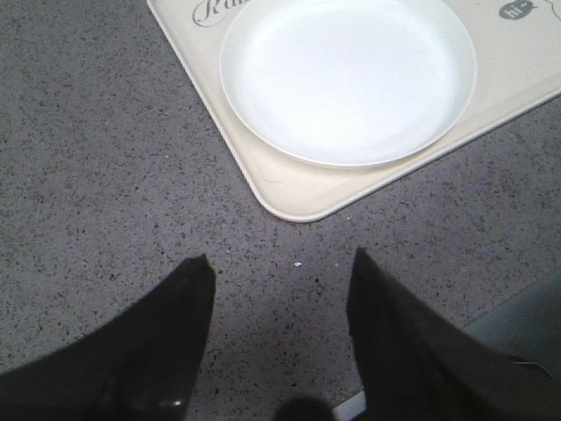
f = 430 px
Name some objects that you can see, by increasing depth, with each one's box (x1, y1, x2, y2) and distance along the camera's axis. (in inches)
white plate: [220, 0, 477, 168], 12.9 in
cream tray: [148, 0, 561, 222], 13.2 in

